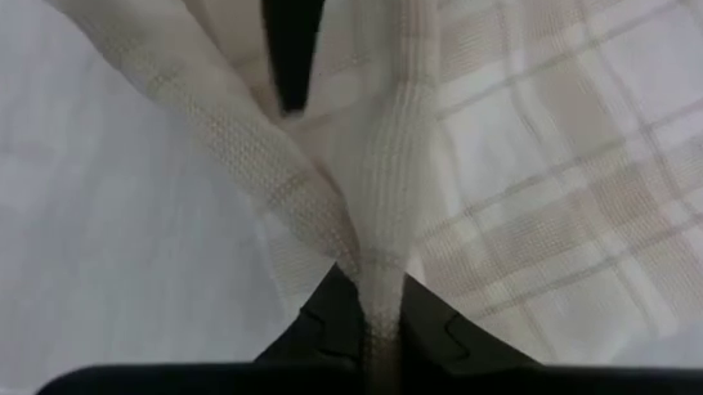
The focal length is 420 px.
Q: Ranking the spot at <343, 310> and the spot at <57, 188> by distance from the camera, which comes out farther?
A: spot at <57, 188>
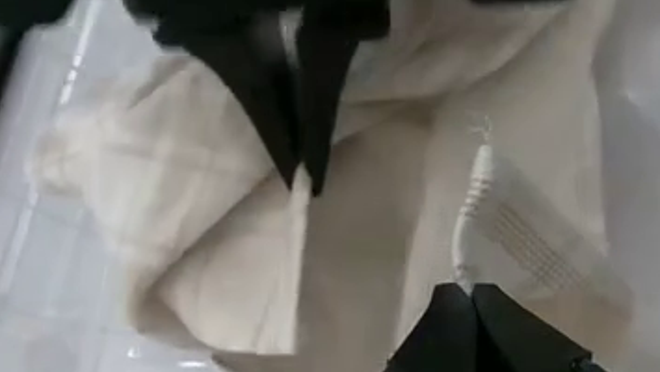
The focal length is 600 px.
Q: Ranking the spot at <242, 220> and the spot at <0, 198> by distance from the camera, which comes out farther?
A: spot at <0, 198>
